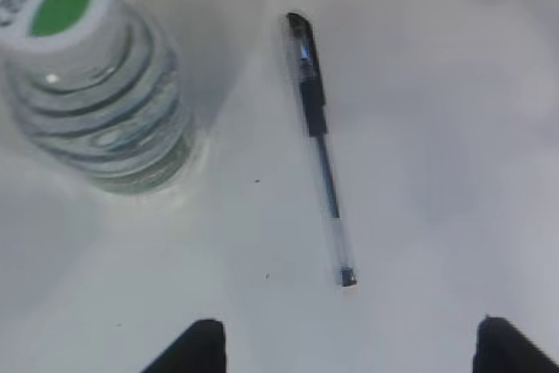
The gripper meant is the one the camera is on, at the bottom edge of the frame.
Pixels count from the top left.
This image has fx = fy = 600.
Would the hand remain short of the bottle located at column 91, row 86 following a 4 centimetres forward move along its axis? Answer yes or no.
yes
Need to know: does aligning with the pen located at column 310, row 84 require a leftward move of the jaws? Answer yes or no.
yes
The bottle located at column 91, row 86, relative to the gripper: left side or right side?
The answer is left.
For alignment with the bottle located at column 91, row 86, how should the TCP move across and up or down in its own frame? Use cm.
Move the gripper 7.3 centimetres left and 4.1 centimetres up.
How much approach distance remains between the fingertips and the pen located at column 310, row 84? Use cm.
About 23.5 centimetres along the axis.
